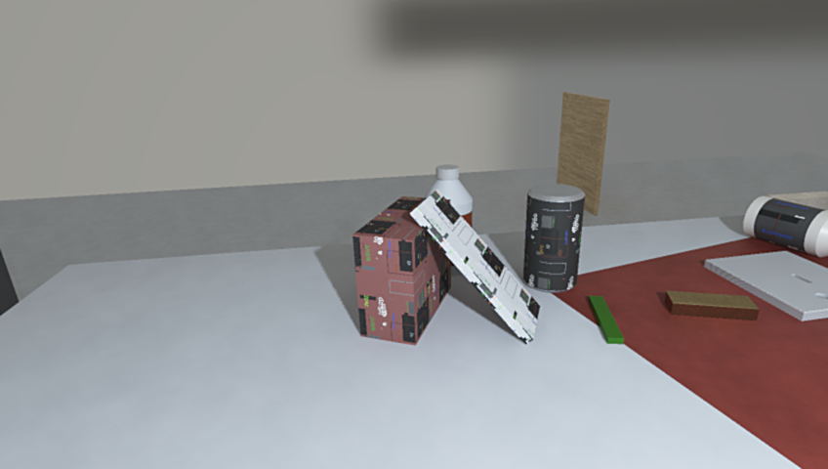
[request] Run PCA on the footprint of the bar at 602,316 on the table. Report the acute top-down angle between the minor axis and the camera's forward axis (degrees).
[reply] 83
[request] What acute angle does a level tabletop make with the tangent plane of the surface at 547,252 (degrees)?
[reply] 90
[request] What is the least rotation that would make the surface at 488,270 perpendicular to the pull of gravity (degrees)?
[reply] 47
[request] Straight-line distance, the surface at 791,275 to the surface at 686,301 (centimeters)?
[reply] 17.6
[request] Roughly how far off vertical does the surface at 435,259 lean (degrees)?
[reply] 0
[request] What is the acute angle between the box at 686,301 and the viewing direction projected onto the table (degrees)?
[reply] 77
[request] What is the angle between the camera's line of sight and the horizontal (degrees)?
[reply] 20
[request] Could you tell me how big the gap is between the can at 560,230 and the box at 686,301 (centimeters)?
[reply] 9.9
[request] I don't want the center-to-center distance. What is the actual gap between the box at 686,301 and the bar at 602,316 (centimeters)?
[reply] 6.8
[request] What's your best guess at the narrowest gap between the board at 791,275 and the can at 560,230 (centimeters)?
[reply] 18.4
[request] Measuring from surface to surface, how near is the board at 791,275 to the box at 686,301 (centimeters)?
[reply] 3.4
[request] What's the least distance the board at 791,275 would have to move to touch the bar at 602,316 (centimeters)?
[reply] 18.0
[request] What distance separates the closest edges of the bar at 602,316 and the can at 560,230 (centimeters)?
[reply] 2.8
